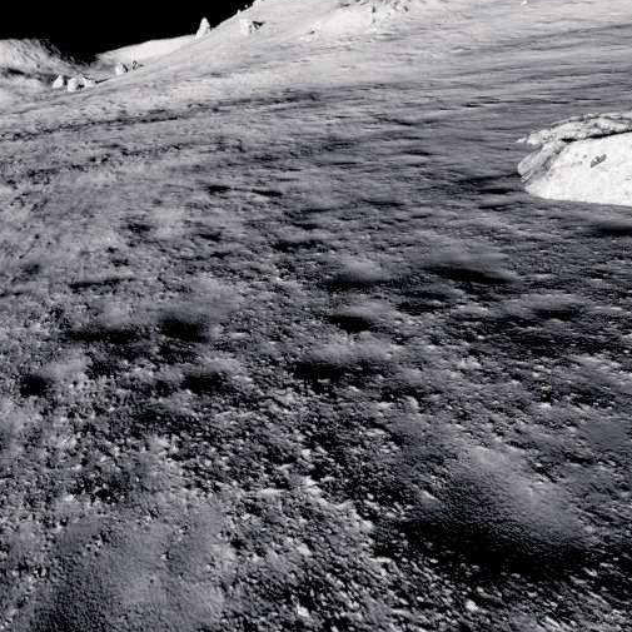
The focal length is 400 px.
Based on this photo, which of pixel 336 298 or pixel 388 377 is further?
pixel 336 298

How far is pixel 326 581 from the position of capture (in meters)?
2.47

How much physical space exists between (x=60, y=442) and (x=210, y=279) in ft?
12.4

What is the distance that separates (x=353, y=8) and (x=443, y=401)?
2324 inches

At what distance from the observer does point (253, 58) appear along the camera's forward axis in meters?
48.8

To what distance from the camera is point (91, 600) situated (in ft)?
8.27

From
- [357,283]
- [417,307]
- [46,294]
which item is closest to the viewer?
[417,307]

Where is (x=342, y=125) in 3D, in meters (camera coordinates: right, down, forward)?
(1.11, -8.40, 17.99)

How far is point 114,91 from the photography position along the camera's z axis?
2109 inches

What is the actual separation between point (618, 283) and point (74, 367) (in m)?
6.95

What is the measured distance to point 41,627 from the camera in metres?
2.41

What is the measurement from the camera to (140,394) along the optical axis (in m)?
4.41

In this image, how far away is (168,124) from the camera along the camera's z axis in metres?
26.4

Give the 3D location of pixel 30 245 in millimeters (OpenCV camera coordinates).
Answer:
(-7646, -1868, 10259)

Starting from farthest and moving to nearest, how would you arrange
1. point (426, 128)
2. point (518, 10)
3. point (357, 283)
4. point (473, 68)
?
point (518, 10) > point (473, 68) > point (426, 128) > point (357, 283)

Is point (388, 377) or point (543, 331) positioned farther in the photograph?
point (543, 331)

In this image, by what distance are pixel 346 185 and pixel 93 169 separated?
43.2 feet

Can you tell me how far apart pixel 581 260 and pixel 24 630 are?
6.97 meters

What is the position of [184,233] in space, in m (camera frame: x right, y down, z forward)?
(-3.19, -1.99, 9.52)

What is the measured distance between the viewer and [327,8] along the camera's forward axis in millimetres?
54528

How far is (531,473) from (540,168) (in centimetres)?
794

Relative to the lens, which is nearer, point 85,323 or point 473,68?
point 85,323

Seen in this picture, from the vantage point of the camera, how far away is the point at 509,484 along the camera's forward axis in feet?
9.49
